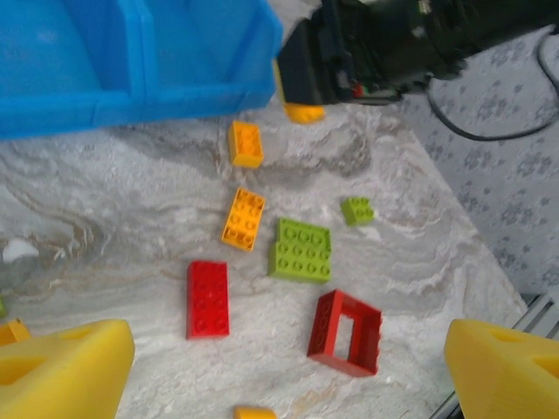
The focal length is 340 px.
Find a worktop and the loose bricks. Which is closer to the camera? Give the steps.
Worktop: at (131, 218), depth ~ 30.8 cm
Loose bricks: at (300, 248), depth ~ 35.1 cm
Comparison: 30.8 < 35.1
Closer to the camera: worktop
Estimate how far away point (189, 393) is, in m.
0.266
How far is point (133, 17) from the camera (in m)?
0.267
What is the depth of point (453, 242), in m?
0.513
